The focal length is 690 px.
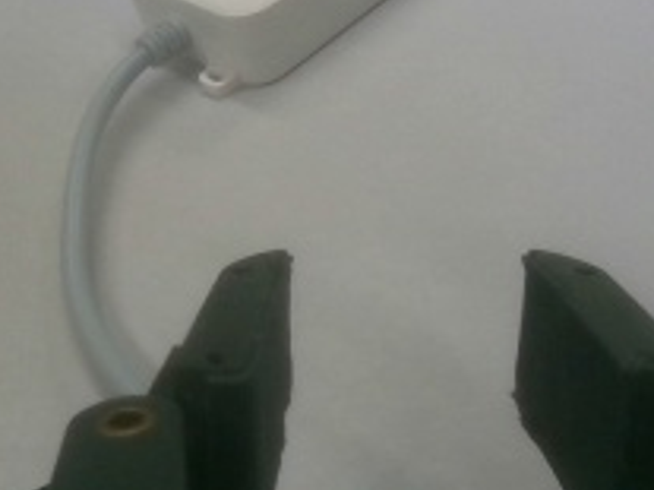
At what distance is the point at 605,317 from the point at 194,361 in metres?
0.047

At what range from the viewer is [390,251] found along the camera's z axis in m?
0.188

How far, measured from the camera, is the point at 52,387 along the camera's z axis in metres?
0.174

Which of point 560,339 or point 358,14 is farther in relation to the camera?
point 358,14

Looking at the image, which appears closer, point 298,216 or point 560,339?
point 560,339

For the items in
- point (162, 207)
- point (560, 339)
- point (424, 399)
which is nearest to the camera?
point (560, 339)

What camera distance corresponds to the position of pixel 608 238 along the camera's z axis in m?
0.181

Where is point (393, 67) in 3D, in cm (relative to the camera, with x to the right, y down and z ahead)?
(2.3, -6.2, 24.1)

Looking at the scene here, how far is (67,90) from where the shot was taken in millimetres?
258

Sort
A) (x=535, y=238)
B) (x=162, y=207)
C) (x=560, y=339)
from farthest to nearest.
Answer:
1. (x=162, y=207)
2. (x=535, y=238)
3. (x=560, y=339)

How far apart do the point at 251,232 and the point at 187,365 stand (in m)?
0.127

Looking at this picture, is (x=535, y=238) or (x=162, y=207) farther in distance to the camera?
(x=162, y=207)

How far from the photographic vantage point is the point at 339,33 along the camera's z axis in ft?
0.846

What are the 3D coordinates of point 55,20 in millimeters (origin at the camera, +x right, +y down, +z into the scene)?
(-114, -94, 292)

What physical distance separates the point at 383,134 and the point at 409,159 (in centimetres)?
1.4

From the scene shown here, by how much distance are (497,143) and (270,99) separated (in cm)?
8.0

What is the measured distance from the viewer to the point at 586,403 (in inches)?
3.02

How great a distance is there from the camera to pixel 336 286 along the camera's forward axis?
18.3 cm

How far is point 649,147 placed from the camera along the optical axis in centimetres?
20.1

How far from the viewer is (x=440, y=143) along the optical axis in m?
0.213

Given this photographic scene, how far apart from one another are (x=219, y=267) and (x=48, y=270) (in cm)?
5.1

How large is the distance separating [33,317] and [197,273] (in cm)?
4.6

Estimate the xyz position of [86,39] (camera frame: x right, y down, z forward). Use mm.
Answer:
(-96, -82, 279)
